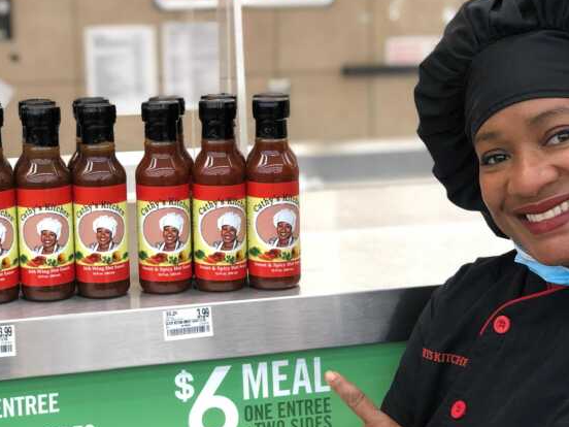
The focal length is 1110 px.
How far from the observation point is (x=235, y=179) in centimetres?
156

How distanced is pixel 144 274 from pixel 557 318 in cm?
58

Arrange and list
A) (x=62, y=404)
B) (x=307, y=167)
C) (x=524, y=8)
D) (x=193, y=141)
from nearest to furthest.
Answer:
(x=524, y=8) < (x=62, y=404) < (x=193, y=141) < (x=307, y=167)

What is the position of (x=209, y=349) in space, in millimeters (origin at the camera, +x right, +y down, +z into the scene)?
(-105, 190, 1565)

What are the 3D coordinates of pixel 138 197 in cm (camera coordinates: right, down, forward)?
(-21, -2, 157)

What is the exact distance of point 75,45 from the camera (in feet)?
14.1

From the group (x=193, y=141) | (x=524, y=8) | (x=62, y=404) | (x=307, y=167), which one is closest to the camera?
(x=524, y=8)

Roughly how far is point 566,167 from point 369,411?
0.43 meters

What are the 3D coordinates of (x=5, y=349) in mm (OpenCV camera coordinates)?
(-373, 181, 1494)

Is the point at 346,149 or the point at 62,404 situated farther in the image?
the point at 346,149

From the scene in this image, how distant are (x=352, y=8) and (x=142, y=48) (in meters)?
0.83

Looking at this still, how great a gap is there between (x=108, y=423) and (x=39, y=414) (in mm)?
98

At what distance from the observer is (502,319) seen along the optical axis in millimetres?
1440

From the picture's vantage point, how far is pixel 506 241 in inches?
77.1

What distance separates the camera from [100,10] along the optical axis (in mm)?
4300

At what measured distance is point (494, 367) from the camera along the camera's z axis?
141 cm

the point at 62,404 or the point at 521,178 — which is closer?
the point at 521,178

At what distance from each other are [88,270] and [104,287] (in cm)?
3

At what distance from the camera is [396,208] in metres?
2.31

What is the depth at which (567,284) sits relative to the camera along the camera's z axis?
4.54ft

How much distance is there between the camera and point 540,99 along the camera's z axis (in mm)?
1294

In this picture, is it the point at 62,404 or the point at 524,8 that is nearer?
the point at 524,8

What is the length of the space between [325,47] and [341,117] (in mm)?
285
